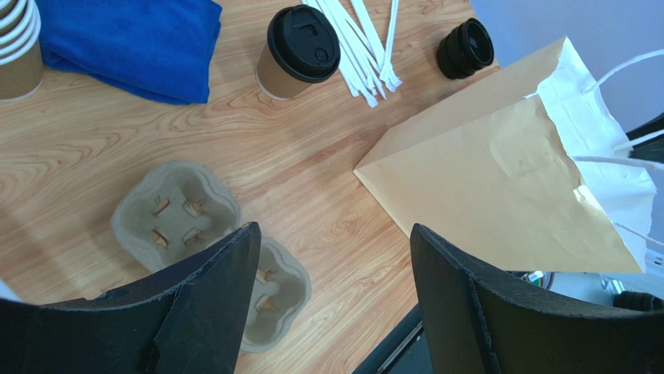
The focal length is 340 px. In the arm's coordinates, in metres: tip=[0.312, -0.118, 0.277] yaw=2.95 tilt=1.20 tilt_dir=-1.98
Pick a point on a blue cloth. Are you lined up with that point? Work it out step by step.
Blue cloth: at (139, 43)
Spot straight below the gripper: (216, 260)
Error right in the image ≈ -0.107 m
Error up in the image ≈ 0.212 m
Image right, in the arm's axes = (cos(yaw), sin(yaw)) = (cos(2.95), sin(2.95)) = (-0.982, 0.190)
Image up, in the arm's axes = (-sin(yaw), cos(yaw)) = (-0.190, -0.982)
Move = error right · image right + error up · image up = -0.107 · (-0.982, 0.190) + 0.212 · (-0.190, -0.982) = (0.065, -0.229) m
New position = tip + move = (0.312, -0.118) + (0.065, -0.229) = (0.377, -0.347) m
Length of the move = √(0.065² + (-0.229)²) = 0.238 m
Lined up (within 0.02 m)? 0.238 ≥ 0.02, so no
